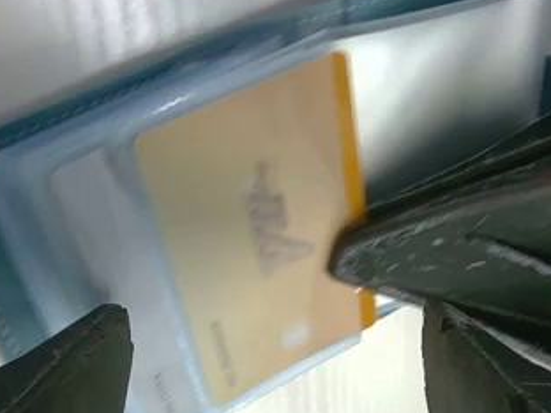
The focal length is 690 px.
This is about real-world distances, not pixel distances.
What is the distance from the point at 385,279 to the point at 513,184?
0.132 ft

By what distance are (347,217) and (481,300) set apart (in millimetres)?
43

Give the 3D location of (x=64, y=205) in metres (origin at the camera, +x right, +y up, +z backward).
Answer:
(-0.042, 0.000, -0.138)

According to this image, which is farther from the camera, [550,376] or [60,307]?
[60,307]

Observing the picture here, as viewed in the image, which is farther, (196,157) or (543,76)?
(543,76)

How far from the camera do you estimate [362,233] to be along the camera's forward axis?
17.7cm

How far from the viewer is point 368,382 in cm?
24.2

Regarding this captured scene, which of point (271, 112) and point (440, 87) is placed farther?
point (440, 87)

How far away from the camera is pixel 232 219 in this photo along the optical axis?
15.9cm

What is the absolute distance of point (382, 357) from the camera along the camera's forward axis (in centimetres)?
24.0

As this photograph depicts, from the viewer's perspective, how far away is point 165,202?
5.84 inches

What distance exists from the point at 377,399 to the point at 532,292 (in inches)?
3.56

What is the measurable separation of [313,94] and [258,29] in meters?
0.019

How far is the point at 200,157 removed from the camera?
0.485 feet

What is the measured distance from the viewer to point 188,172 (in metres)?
0.148

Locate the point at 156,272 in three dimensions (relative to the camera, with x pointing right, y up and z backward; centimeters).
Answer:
(-2.7, -1.5, -15.5)

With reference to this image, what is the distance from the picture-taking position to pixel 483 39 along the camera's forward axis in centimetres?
17.4
